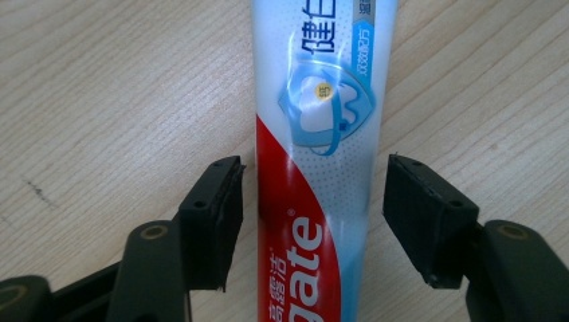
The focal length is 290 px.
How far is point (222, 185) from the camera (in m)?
0.078
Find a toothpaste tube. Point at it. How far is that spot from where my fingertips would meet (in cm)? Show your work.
Where the fingertips would meet: pixel (309, 180), depth ≈ 11.4 cm
Toothpaste tube: pixel (322, 38), depth ≈ 9.0 cm
Forward = object depth − fingertip depth = 9.0 − 11.4 = -2.4 cm
Right of the fingertips ≈ 0.2 cm
Down from the fingertips ≈ -4.6 cm
Total distance = √(forward² + right² + down²) = √((-2.4)² + 0.2² + (-4.6)²) = 5.2 cm
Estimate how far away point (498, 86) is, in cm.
11.3
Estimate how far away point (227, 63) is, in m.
0.113
